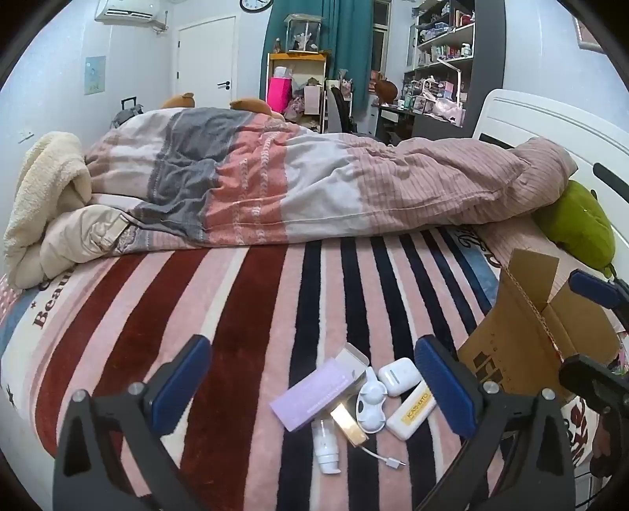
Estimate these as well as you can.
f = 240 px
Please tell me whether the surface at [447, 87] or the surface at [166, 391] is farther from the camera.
the surface at [447, 87]

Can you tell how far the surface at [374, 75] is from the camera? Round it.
7ft

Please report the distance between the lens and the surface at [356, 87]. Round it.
7ft

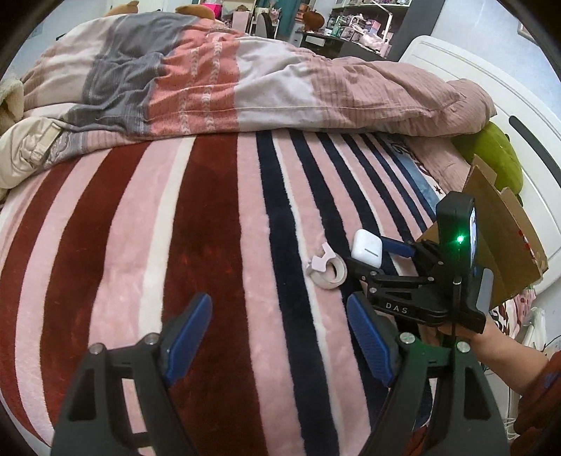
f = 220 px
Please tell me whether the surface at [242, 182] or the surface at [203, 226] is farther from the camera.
the surface at [242, 182]

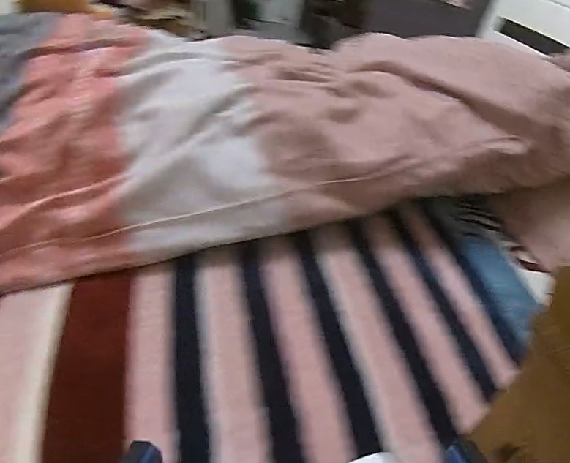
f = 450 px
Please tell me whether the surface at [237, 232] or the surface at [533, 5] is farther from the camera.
the surface at [533, 5]

